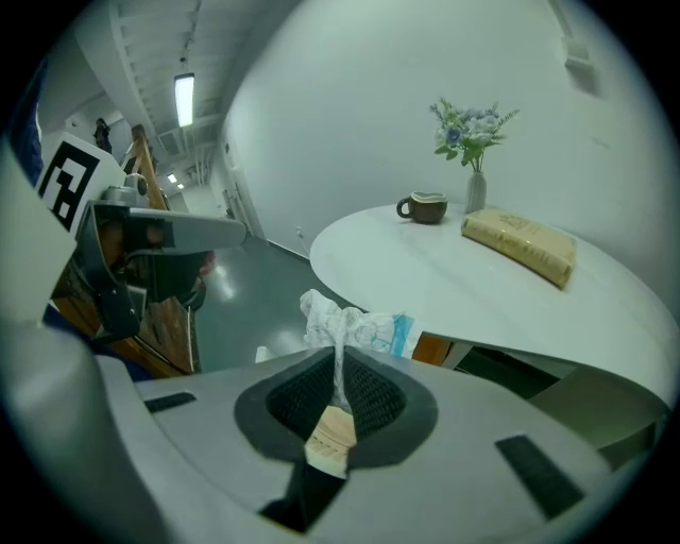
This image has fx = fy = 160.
<question>Please tell me the depth of the surface at x=417, y=196 as seen from the camera.</question>
<answer>Approximately 13.9 inches.</answer>
<question>The surface at x=332, y=208 is how far from the camera?</question>
<answer>I'd say 41.5 inches.</answer>
<question>depth from camera for the surface at x=335, y=351</question>
<answer>4.1 inches, roughly.</answer>
